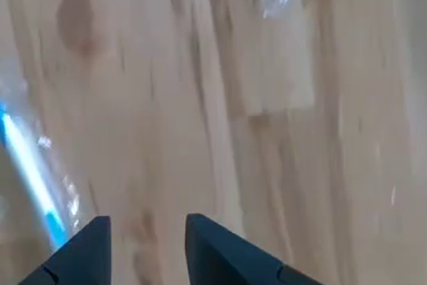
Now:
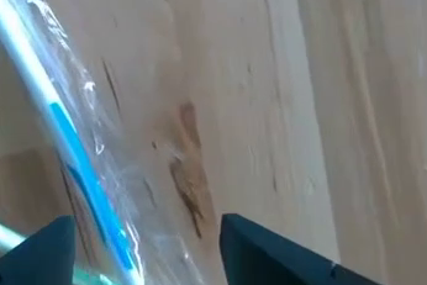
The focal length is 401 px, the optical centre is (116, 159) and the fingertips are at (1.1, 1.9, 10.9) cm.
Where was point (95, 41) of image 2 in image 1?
[83, 165]
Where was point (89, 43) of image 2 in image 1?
[78, 167]
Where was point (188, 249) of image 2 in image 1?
out of view
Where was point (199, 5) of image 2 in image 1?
[160, 142]
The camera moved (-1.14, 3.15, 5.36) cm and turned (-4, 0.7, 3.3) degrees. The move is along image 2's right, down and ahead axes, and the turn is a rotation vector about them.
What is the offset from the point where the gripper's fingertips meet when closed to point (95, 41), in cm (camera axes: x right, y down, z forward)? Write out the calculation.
Same point in image 1: (83, 165)
Lens distortion: small
Without the rotation = (83, 165) rotated by (4, -0.7, -3.3) degrees = (78, 139)
Parallax in y = 139 - 41 = 98 px
Pixels from centre = 139 - 159 = -20 px
Depth = (focal length * move down - pixels from centre * move ahead) / parallax = (401 * 3.15 - (-20) * 5.36) / 98 = (1263.15 - (-107.2)) / 98 = 1370.35 / 98 = 14.0 cm
Right of the camera = (x - centre x) * depth / focal length = (95 - 116) * 14.0 / 401 = -0.7 cm
Down from the camera = (y - centre y) * depth / focal length = (41 - 159) * 14.0 / 401 = -4.1 cm
Offset = (right, down, depth) - fingertips = (-0.7, -4.1, 14.0) - (1.1, 1.9, 10.9) = (-1.8, -6.0, 3.1) cm
Is that point where the fingertips would close? no
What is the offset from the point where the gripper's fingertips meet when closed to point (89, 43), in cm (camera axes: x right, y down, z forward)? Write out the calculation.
Same point in image 1: (78, 167)
Lens distortion: small
Without the rotation = (78, 167) rotated by (4, -0.7, -3.3) degrees = (73, 141)
Parallax in y = 141 - 43 = 98 px
Pixels from centre = 141 - 159 = -18 px
Depth = (focal length * move down - pixels from centre * move ahead) / parallax = (401 * 3.15 - (-18) * 5.36) / 98 = (1263.15 - (-96.48)) / 98 = 1359.63 / 98 = 13.9 cm
Right of the camera = (x - centre x) * depth / focal length = (89 - 116) * 13.9 / 401 = -0.9 cm
Down from the camera = (y - centre y) * depth / focal length = (43 - 159) * 13.9 / 401 = -4.0 cm
Offset = (right, down, depth) - fingertips = (-0.9, -4.0, 13.9) - (1.1, 1.9, 10.9) = (-2.0, -5.9, 3.0) cm
Is that point where the fingertips would close? no
